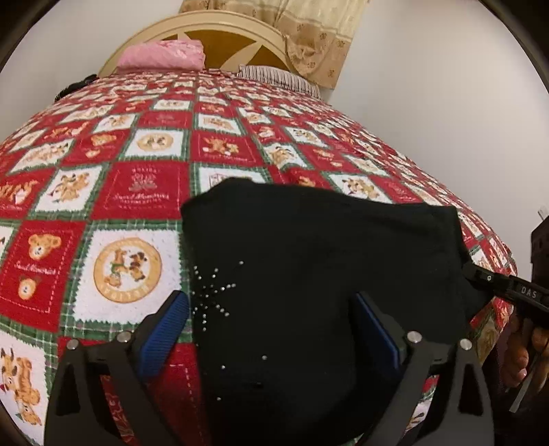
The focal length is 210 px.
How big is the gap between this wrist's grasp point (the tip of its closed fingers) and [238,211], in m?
0.053

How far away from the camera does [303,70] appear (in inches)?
53.36

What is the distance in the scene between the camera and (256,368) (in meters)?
0.083

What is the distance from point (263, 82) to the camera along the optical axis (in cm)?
108.6

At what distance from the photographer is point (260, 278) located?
0.364 feet

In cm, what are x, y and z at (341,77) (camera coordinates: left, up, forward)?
(-69.8, 148.8, 149.2)

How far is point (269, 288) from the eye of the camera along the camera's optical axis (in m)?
0.108

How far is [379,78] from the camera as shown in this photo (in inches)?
55.30

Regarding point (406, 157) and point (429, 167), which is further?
point (429, 167)

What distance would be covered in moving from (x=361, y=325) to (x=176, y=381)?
0.324 ft

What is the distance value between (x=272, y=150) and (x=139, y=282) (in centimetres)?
25.8

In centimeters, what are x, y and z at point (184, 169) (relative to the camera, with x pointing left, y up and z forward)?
(9.0, 6.9, 20.5)

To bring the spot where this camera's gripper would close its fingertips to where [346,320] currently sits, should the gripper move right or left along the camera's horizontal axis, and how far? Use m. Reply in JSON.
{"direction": "right", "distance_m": 0.043}

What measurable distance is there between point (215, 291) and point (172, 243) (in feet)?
0.190

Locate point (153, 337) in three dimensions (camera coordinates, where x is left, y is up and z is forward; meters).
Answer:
(0.048, -0.044, 0.071)

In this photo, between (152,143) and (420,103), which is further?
(420,103)

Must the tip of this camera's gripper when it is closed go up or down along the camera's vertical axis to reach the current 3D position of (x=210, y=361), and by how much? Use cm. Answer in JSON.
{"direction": "down", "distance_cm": 2.8}

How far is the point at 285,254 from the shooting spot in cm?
12.1

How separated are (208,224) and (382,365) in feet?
0.399

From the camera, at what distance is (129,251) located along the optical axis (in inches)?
4.85

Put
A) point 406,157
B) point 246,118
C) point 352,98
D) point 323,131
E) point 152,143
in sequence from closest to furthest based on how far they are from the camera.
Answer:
1. point 152,143
2. point 246,118
3. point 323,131
4. point 406,157
5. point 352,98

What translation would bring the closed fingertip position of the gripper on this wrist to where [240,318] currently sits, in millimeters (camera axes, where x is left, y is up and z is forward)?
(14, -8, -32)

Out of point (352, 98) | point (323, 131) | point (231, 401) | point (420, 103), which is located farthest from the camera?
point (352, 98)

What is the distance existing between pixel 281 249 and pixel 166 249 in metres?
0.081

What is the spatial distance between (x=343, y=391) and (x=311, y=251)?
84 millimetres

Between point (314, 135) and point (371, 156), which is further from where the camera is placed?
point (371, 156)

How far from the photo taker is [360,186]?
26.5 cm
